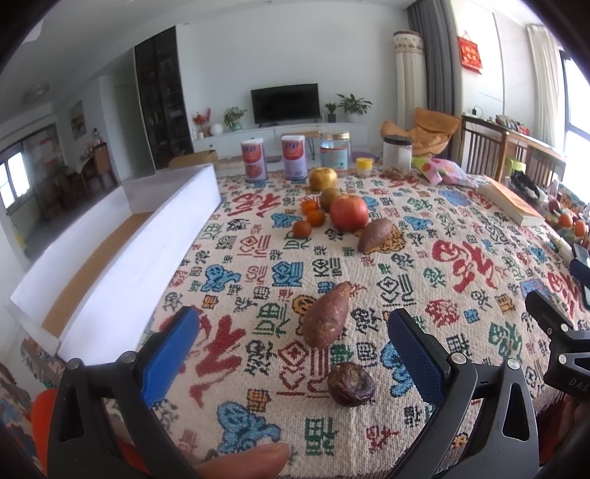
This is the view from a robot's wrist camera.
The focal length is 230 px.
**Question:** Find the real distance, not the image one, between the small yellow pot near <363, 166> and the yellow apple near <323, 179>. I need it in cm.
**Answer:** 15.8 centimetres

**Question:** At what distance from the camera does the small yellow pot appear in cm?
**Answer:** 57.6 centimetres

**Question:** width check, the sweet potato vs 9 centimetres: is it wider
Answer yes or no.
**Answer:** no

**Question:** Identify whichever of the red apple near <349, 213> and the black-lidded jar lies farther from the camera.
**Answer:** the black-lidded jar

